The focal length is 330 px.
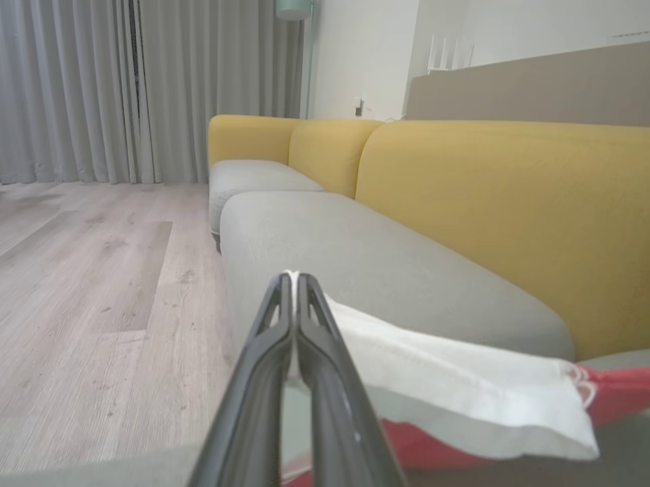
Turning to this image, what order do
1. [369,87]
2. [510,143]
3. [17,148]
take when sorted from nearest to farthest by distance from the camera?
1. [510,143]
2. [369,87]
3. [17,148]

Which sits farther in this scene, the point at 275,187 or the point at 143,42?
the point at 143,42

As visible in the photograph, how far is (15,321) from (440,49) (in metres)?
2.03

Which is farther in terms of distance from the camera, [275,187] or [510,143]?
[275,187]

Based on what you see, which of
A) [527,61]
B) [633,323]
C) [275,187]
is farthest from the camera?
[275,187]

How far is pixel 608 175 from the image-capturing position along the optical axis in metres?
0.63

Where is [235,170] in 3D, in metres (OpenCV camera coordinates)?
(-0.513, -0.424, 1.892)

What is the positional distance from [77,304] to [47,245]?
694 millimetres

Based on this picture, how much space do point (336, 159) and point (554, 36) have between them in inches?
37.90

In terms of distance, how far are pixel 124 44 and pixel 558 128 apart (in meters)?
3.27

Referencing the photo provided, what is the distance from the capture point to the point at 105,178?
2926 millimetres

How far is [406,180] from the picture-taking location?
1.20 m

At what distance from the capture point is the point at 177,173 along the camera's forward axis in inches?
124.35

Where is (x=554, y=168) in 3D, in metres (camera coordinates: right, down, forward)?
(0.470, -0.153, 0.723)

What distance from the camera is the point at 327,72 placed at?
8.778 ft

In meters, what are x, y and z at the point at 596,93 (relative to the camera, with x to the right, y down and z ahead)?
(0.721, -0.399, 0.935)

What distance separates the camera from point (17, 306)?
3.273 feet

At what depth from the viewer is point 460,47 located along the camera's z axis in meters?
1.68

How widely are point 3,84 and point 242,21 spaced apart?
2072mm

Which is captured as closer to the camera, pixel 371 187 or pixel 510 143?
pixel 510 143

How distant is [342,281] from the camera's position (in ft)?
2.01

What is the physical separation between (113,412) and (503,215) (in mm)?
1013

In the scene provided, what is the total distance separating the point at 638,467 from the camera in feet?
0.93
